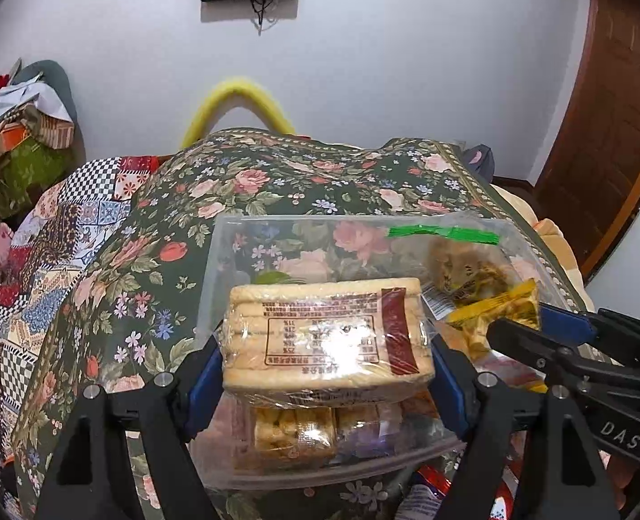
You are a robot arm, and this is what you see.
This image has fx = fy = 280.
Give a pixel on a wrapped biscuit pack, and its distance along the optical axis in millimeters. 326,333, 88 millimetres
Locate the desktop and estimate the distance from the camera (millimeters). No desktop visible
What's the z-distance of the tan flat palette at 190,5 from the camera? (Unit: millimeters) Tan flat palette not found
What depth would a depth sensor at the camera report for the dark green floral blanket at 281,184? (Unit: millimeters) ~321 millimetres
I'm trying to tell which is farther from the camera, the point at 327,409 or the yellow curved tube. The yellow curved tube
